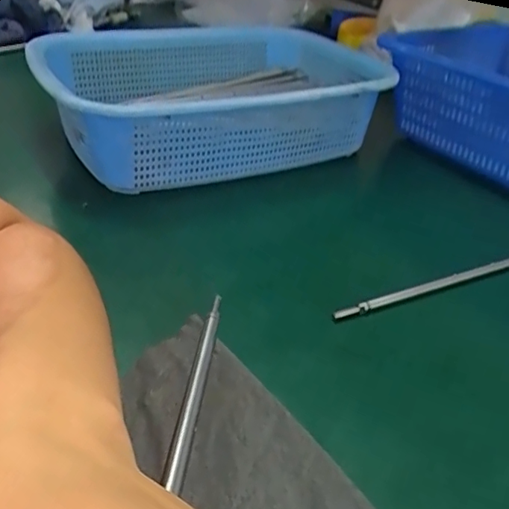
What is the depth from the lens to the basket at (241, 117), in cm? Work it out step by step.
Opposite edges: (39, 85), (398, 73)
Physical size parallel to the image plane ≈ 35.7 cm
Size in pixels = √((398 − 39)² + (85 − 73)²) = 359 px
Focal length ≈ 530 px
Distance from the camera = focal length × physical size ÷ size in pixels = 530 × 35.7 ÷ 359 = 52.7 cm
